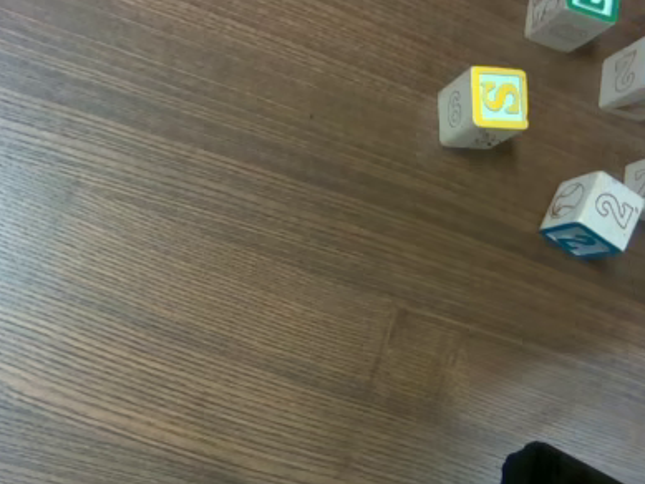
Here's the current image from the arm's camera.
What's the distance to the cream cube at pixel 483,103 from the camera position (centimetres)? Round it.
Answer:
~25 centimetres.
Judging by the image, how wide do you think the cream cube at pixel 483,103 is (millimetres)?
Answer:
~41 millimetres.
